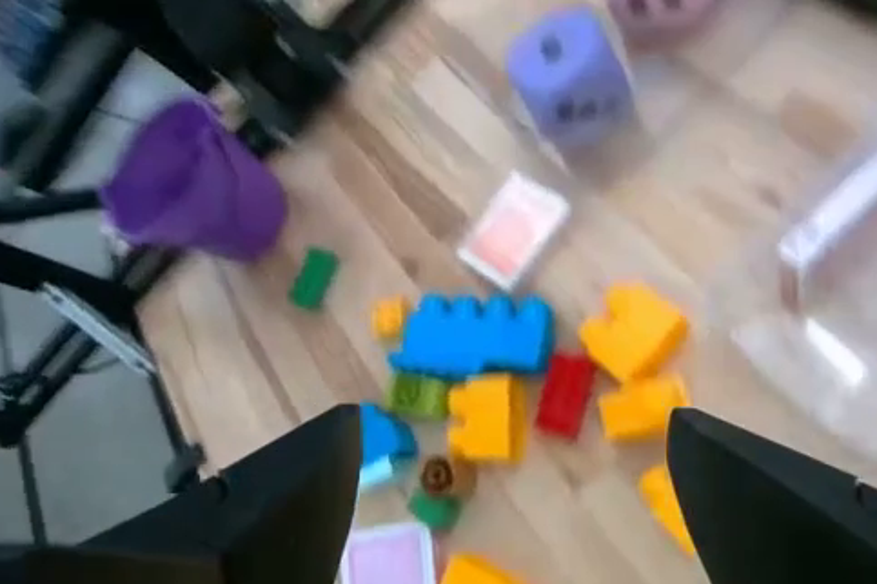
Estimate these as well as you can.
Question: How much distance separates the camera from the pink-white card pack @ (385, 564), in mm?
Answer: 484 mm

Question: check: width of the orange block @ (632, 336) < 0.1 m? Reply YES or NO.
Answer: YES

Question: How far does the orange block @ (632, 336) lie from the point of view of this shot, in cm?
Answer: 42.9 cm

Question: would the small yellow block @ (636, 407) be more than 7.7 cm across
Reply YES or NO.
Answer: NO

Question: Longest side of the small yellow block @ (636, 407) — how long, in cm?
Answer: 6.6 cm

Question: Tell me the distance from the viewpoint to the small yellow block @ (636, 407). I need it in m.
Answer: 0.413 m

